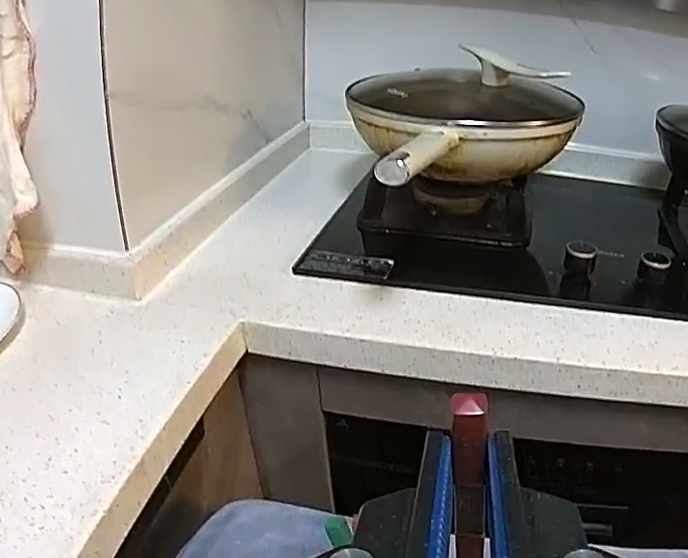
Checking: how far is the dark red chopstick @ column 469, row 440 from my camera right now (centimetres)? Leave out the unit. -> 11.4
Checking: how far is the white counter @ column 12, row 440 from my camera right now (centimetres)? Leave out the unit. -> 46.9
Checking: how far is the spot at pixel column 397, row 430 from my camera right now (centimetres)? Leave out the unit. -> 66.7
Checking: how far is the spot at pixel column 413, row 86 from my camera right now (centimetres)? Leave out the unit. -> 74.5
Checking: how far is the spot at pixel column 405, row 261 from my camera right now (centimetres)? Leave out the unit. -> 72.5
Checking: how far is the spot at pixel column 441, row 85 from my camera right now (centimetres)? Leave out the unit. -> 74.5
